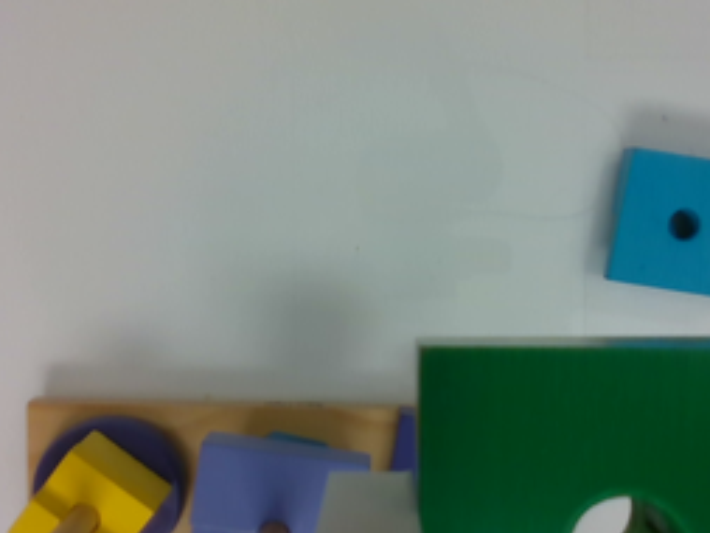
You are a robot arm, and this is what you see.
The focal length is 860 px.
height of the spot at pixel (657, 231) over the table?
Around 0.8 inches
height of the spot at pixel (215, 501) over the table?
Around 3.5 inches
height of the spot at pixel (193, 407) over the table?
Around 0.6 inches
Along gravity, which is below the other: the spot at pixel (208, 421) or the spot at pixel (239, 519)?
The spot at pixel (208, 421)
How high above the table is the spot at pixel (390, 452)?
Around 0.8 inches
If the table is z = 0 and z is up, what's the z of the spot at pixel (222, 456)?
Around 3.5 inches
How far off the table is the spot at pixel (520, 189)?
Around 0.0 inches
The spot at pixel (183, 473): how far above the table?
Around 1.0 inches
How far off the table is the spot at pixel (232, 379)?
Around 0.0 inches
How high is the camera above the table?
Around 18.6 inches
